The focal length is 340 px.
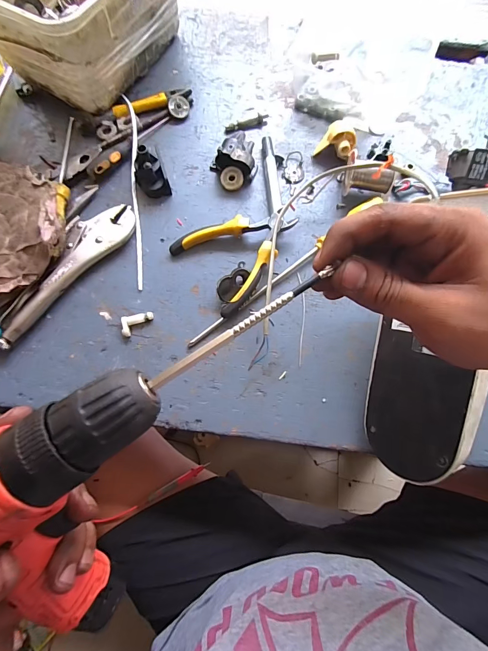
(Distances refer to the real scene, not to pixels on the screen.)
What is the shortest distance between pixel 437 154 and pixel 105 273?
1.579 ft

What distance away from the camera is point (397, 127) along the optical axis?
48.7 centimetres

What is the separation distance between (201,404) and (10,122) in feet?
1.616

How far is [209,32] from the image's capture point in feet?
1.749

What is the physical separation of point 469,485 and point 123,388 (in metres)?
0.508

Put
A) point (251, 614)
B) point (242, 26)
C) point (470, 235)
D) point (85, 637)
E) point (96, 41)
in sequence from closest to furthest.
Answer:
point (470, 235), point (251, 614), point (96, 41), point (242, 26), point (85, 637)

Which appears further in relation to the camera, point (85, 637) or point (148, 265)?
point (85, 637)

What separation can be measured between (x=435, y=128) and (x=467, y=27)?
2377 mm

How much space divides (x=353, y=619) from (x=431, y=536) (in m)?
0.219

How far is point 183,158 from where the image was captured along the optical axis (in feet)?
1.543

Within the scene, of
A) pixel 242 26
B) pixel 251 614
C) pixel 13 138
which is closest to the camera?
pixel 251 614

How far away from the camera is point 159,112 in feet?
1.576

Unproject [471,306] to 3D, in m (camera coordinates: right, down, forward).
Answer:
(0.114, -0.010, 0.168)

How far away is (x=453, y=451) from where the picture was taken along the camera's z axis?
0.289 meters

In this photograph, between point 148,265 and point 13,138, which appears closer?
point 148,265

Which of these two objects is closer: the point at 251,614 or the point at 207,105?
the point at 251,614

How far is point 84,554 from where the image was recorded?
23.0cm

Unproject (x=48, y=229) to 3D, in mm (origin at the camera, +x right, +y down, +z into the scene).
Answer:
(-220, -108, 379)

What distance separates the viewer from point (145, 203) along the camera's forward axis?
45.0 cm

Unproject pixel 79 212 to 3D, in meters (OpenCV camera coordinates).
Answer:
(-0.216, -0.148, 0.442)

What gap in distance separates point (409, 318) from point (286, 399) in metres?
0.222

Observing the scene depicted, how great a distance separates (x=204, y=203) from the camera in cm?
45.4

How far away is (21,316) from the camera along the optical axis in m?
0.394
